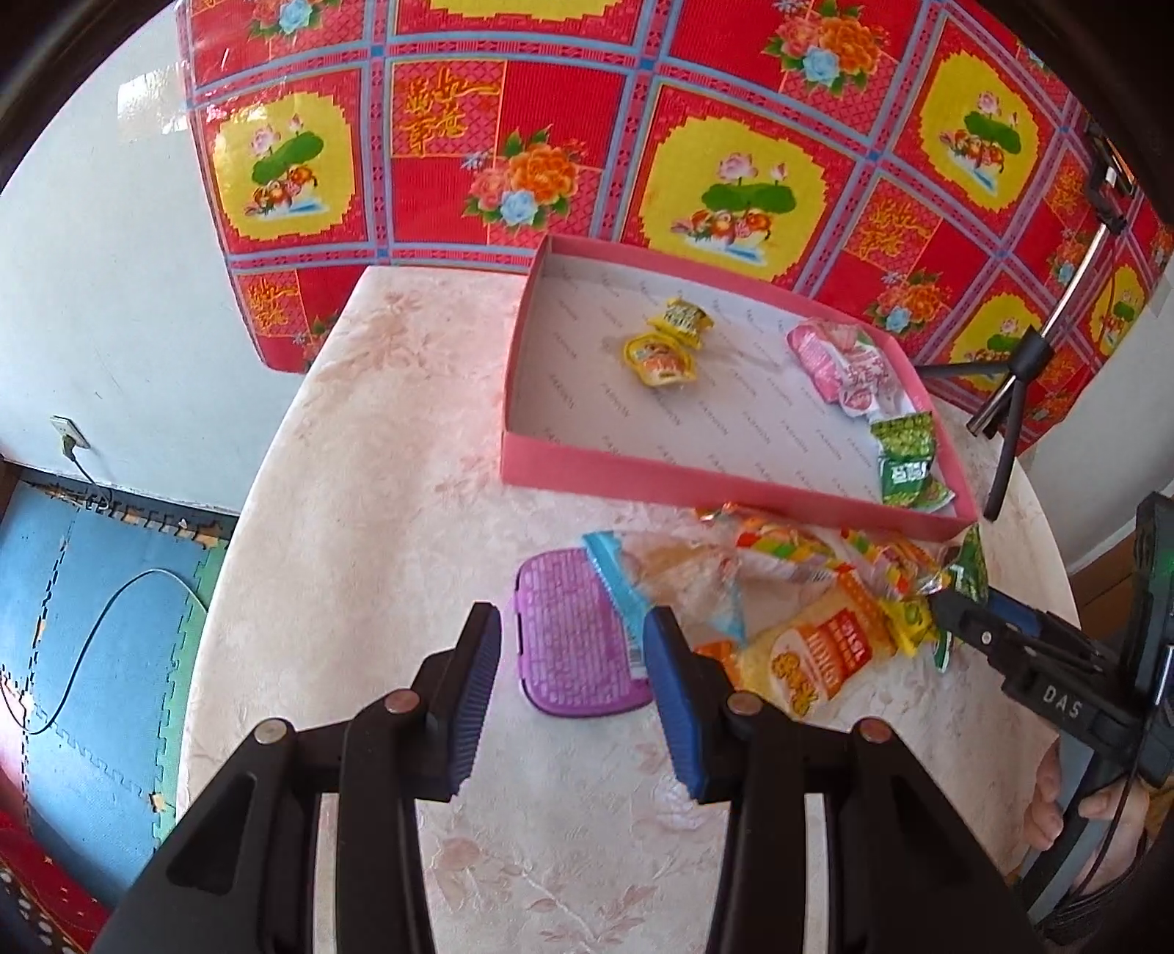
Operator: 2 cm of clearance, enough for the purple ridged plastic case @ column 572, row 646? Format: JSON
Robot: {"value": false}
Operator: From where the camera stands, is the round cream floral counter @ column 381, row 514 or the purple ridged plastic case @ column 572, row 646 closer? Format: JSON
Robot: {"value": "purple ridged plastic case"}
